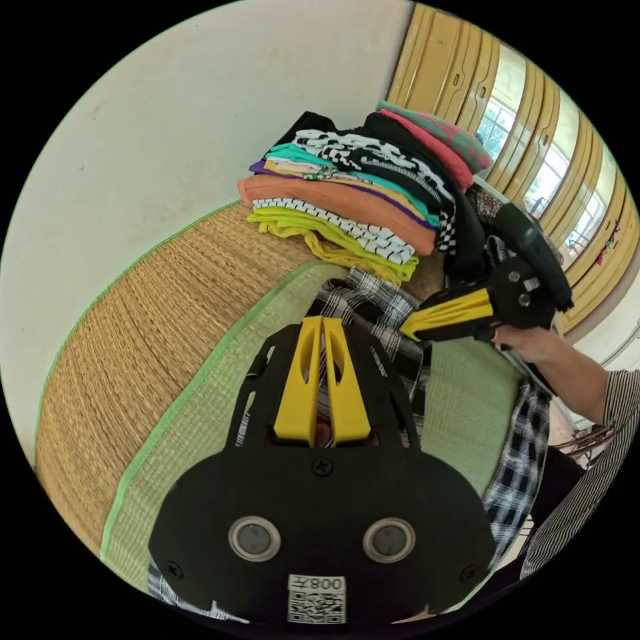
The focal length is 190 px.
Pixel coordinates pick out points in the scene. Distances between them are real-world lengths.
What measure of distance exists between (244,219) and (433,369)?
0.451m

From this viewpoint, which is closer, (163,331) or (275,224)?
(163,331)

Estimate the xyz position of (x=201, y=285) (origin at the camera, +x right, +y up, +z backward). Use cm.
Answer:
(-18.5, 6.3, -25.0)

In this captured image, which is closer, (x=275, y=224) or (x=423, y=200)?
(x=423, y=200)

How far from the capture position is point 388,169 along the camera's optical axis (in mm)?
201

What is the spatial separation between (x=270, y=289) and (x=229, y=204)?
0.302 metres

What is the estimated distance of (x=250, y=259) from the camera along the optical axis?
29.5 cm

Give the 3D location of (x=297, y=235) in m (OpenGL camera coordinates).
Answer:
(-0.048, 0.179, -0.344)

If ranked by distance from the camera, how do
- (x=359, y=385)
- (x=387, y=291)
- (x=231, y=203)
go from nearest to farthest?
(x=359, y=385) → (x=387, y=291) → (x=231, y=203)

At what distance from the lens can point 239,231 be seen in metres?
0.333

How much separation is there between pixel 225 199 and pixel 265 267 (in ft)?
0.837

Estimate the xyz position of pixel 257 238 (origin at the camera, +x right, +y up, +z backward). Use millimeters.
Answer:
(-125, 168, -327)

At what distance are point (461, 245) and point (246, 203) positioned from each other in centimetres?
43.2

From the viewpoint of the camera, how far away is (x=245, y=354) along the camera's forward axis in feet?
0.675

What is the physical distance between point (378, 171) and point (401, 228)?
0.092m

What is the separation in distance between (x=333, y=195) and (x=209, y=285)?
0.784 feet

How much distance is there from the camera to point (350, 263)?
0.294 metres

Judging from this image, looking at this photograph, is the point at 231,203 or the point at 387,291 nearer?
the point at 387,291

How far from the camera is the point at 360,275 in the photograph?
263 mm

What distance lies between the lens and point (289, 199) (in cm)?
29.4

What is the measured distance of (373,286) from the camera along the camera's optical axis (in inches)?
10.24

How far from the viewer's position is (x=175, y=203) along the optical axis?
25.7cm

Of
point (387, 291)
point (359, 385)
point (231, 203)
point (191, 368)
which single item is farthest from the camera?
point (231, 203)
